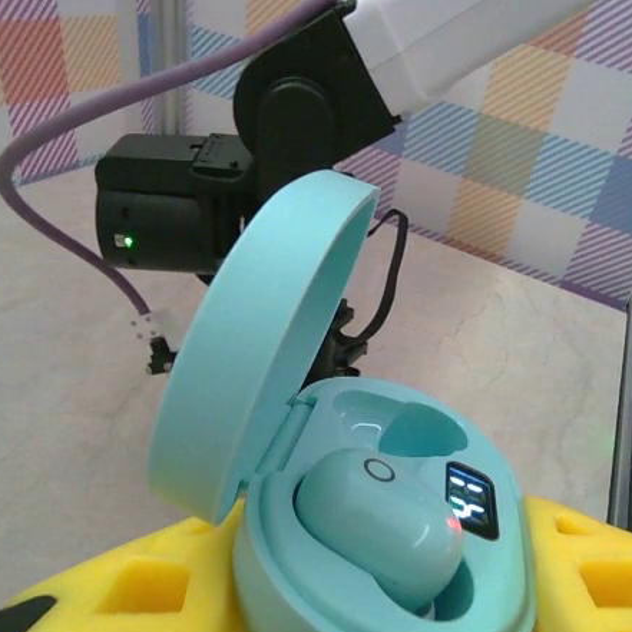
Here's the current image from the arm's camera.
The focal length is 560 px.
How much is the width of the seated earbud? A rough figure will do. 13 mm
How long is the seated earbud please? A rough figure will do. 20 mm
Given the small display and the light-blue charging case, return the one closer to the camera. the light-blue charging case
